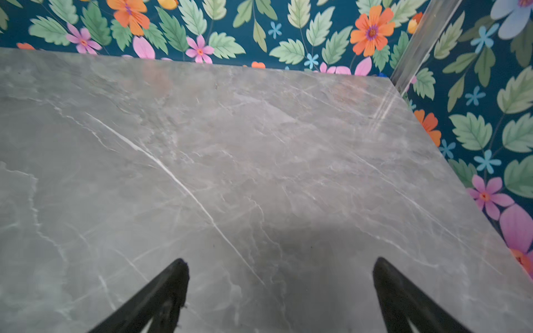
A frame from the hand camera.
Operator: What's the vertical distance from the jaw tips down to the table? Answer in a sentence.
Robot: The drop is 9.0 cm.
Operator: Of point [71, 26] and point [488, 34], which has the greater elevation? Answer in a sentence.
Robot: Point [488, 34] is higher.
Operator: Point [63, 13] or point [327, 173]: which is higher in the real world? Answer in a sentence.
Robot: It's point [63, 13].
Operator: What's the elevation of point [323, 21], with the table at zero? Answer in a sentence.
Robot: It's 8.7 cm up.
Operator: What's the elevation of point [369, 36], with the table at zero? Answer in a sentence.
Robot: It's 7.1 cm up.
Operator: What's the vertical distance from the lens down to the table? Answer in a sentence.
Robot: It's 19.5 cm up.
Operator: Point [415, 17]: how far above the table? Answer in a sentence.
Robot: Its height is 10.8 cm.
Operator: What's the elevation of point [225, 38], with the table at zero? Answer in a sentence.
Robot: Its height is 4.5 cm.
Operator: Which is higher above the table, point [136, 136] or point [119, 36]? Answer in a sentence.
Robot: Point [119, 36] is higher.
